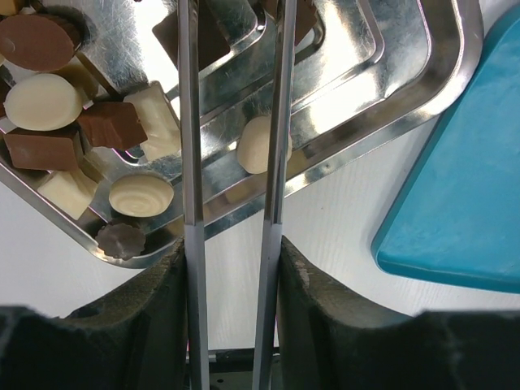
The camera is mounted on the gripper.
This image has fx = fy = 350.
Measured sideways from the fingers, the position of the chocolate at column 37, row 38 is 8.7 cm to the left.
The left-right offset of the metal tray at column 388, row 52 with respect to the end effector is 8.1 cm to the right.
Only counting the approach direction, the metal tray is forward of the fingertip plane by 9.1 cm.
